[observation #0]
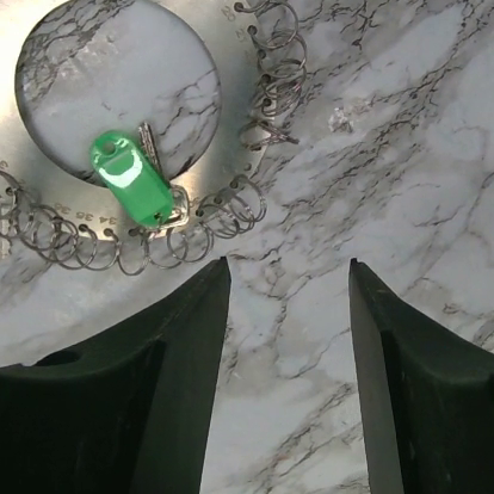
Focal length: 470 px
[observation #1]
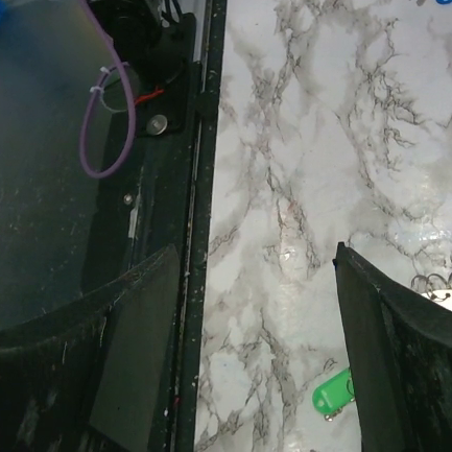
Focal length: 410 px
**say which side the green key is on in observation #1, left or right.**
Right

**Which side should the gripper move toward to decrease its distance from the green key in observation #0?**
Left

